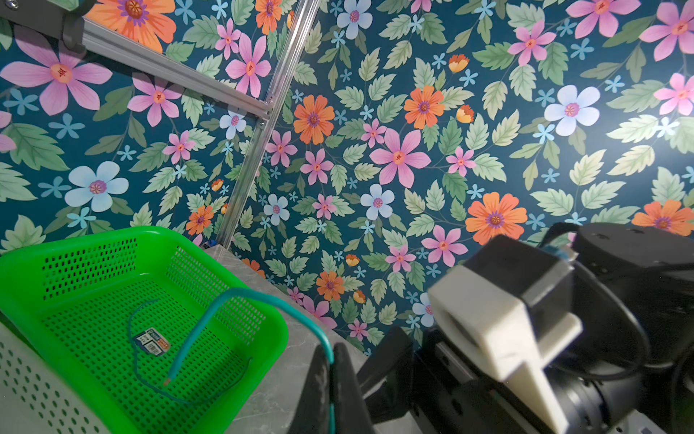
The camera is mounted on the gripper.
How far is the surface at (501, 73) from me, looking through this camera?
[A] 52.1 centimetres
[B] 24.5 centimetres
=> [A]
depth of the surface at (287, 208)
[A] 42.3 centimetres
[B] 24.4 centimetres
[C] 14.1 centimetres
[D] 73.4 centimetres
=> [D]
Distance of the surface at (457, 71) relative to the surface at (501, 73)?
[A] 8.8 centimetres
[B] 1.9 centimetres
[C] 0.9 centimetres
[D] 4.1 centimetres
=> [A]
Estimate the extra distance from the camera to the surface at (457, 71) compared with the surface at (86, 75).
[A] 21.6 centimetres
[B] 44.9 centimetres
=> [A]
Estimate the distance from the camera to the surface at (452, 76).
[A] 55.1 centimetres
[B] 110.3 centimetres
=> [A]
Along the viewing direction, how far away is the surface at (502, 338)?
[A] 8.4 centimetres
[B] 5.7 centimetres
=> [A]
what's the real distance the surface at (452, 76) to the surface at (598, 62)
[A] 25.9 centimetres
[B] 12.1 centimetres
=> [A]
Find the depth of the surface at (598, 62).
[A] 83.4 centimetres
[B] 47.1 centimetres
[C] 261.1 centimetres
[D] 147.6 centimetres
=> [B]
